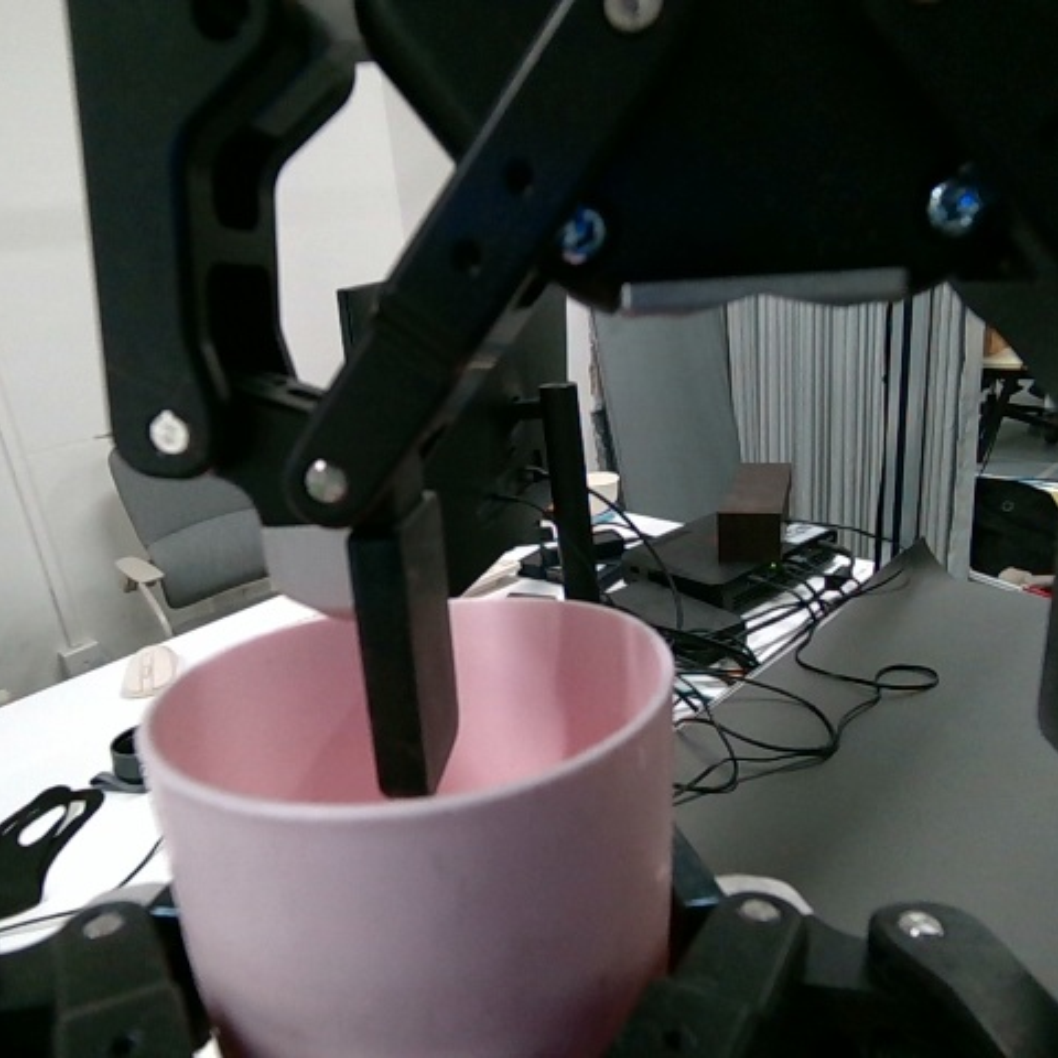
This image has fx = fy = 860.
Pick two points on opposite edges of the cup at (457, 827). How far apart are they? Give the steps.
True size ≈ 5.9 cm
Opposite edges: (159, 827), (671, 827)
Size in the image = 671 - 159 = 512 px
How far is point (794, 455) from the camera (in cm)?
246.9
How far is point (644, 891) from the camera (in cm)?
10.1
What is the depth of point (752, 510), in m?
1.091
